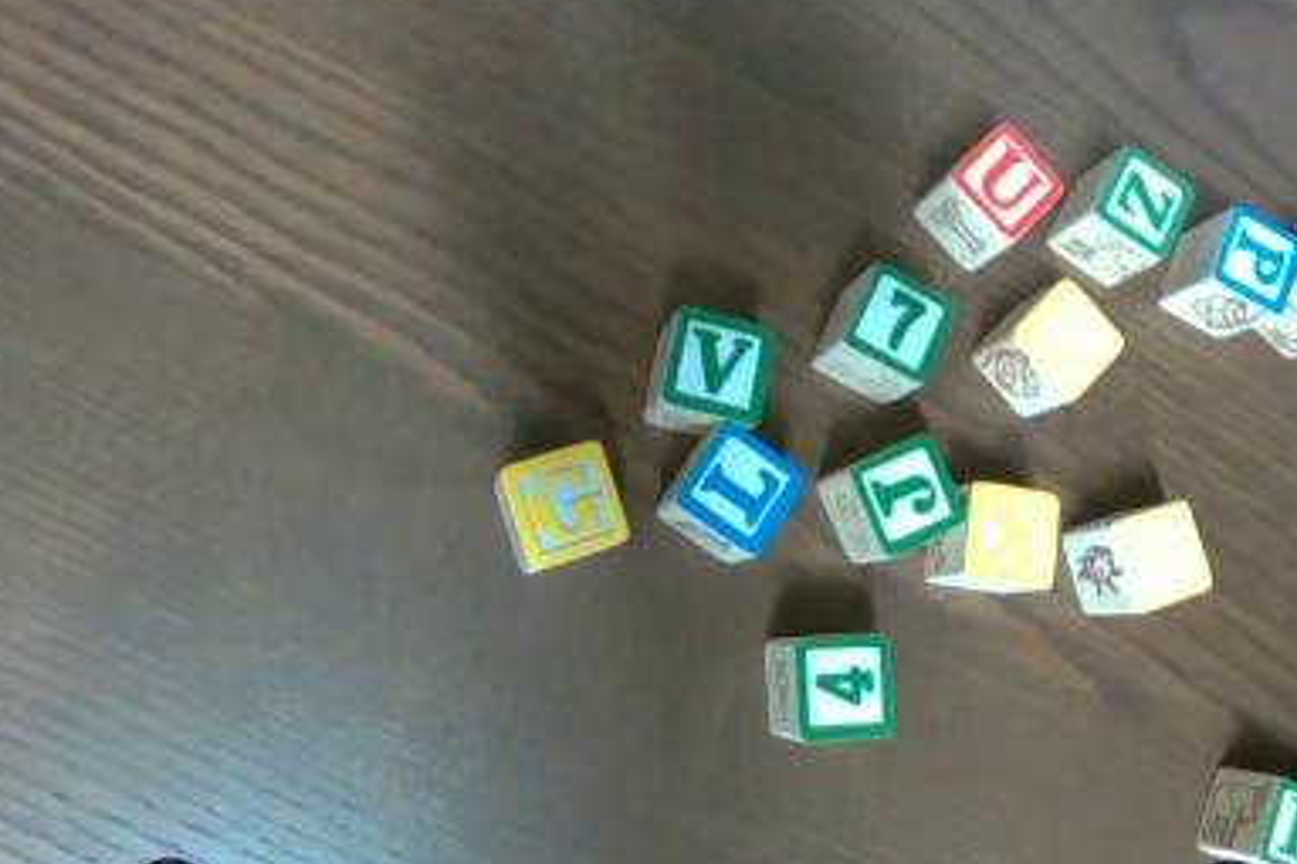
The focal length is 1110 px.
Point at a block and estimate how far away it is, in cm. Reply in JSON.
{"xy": [563, 516], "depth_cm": 31.1}
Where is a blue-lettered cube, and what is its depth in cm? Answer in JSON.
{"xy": [729, 503], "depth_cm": 32.2}
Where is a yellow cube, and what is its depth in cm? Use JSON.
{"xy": [993, 553], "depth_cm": 34.0}
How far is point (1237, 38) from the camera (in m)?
0.416
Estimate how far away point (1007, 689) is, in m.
0.370
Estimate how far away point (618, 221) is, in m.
0.354
